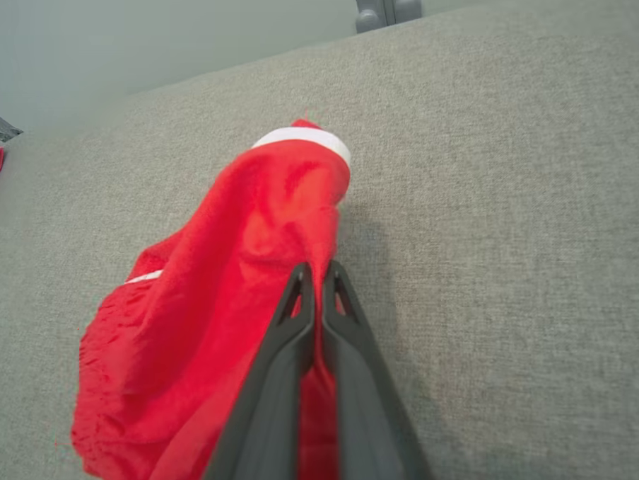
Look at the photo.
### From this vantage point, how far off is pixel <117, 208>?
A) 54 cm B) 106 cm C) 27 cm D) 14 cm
C) 27 cm

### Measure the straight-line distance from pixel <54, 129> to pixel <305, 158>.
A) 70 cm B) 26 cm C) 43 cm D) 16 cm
C) 43 cm

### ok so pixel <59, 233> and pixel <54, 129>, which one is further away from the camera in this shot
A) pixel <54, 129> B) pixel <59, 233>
A) pixel <54, 129>

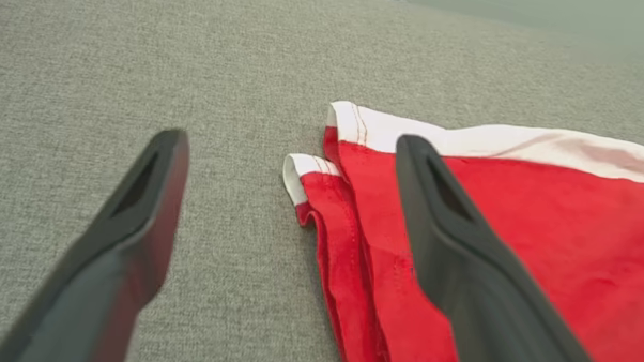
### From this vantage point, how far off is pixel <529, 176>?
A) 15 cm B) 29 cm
B) 29 cm

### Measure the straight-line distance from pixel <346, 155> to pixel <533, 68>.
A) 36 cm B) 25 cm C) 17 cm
B) 25 cm

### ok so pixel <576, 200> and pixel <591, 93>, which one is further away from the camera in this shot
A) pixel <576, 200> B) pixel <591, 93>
B) pixel <591, 93>

